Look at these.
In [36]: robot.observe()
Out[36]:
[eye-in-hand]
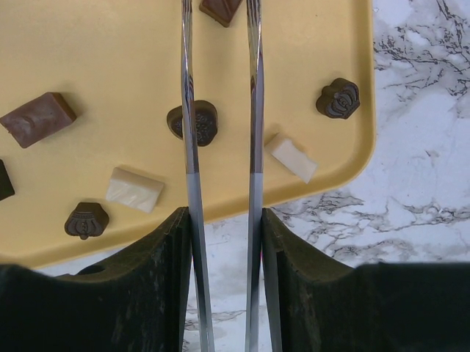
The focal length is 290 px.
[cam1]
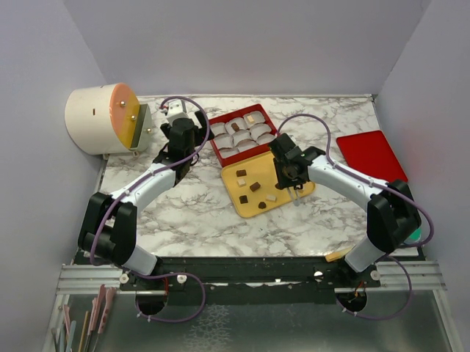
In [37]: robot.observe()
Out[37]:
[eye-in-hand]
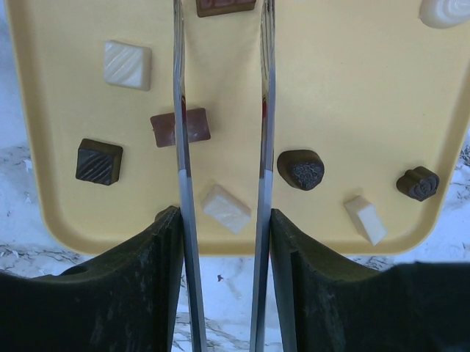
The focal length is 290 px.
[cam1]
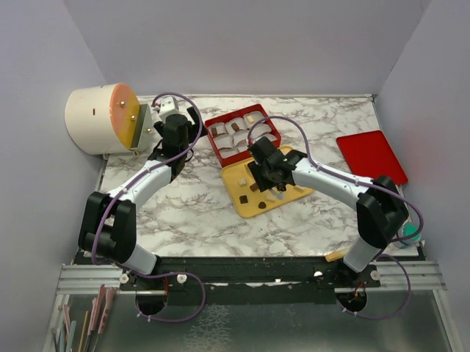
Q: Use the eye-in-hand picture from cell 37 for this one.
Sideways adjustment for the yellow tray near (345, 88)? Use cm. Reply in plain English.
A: Measured sideways from the fingers, the position of the yellow tray near (345, 88) is 8.4 cm to the right.
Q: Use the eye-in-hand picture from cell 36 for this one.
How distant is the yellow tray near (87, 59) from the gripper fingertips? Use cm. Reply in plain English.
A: Distance from the fingertips to the yellow tray near (87, 59): 12.7 cm.
